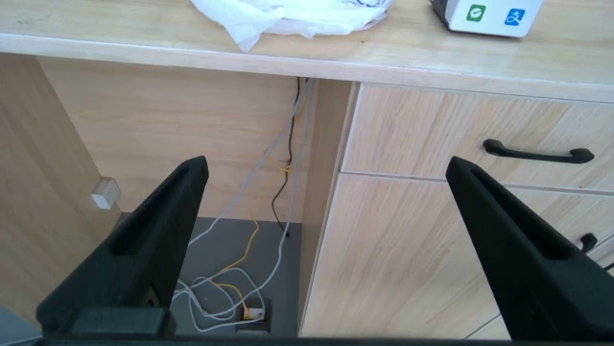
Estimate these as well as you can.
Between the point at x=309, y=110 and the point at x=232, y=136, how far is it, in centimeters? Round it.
27

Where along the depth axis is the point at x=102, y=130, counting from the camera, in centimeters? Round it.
101

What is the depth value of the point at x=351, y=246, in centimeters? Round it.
56

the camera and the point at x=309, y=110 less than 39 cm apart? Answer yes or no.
No

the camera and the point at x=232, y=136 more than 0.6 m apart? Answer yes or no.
Yes

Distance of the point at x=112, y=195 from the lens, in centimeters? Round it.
116

